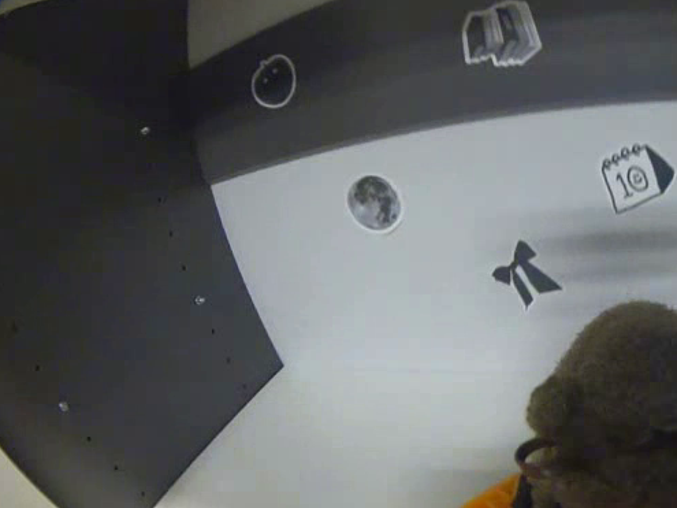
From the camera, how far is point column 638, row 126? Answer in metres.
0.221

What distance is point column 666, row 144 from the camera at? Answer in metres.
0.213

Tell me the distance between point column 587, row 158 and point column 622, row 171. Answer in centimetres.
2.6

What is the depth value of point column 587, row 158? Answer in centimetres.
24.8

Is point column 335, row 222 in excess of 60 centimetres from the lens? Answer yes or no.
No

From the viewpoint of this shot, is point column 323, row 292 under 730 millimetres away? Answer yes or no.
Yes

